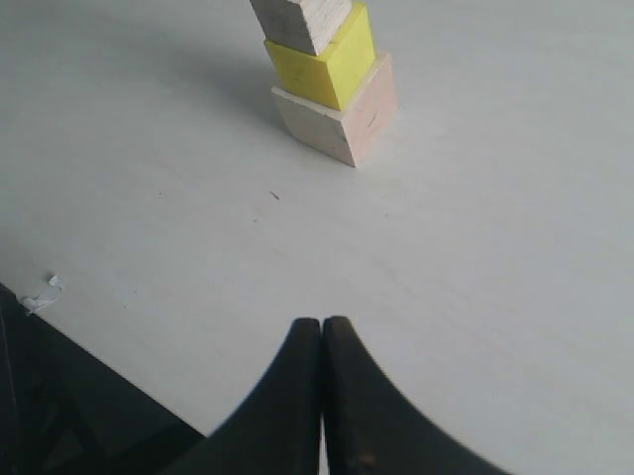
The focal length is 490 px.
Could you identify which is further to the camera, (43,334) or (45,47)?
(45,47)

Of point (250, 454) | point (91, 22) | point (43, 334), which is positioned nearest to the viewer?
point (250, 454)

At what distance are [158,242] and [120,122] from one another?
0.177 meters

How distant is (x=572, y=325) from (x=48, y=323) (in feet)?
1.568

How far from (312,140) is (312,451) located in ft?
1.408

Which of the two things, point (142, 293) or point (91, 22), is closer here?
point (142, 293)

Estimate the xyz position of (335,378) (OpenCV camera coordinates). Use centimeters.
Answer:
(0.4, 2.9, 8.9)

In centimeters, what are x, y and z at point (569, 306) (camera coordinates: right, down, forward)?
(19.6, 6.8, 38.1)

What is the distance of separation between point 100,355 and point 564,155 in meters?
0.460

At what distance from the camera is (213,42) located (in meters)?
0.600

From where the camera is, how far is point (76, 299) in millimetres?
494

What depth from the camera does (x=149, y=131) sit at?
1.851 feet

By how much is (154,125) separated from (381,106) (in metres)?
0.269

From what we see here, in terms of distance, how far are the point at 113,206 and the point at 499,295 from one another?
39.8 cm

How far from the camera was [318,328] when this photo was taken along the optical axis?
11.0 centimetres

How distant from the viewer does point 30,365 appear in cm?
49.2

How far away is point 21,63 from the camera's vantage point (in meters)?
0.669

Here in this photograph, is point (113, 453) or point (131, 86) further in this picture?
point (131, 86)

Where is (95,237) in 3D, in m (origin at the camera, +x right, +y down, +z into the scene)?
(-0.232, 0.021, 0.520)

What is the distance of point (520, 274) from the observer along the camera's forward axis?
40.0cm

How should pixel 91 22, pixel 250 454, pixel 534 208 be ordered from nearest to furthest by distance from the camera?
pixel 250 454, pixel 534 208, pixel 91 22

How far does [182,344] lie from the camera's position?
446 millimetres

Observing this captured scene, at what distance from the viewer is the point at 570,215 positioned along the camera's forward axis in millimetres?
410
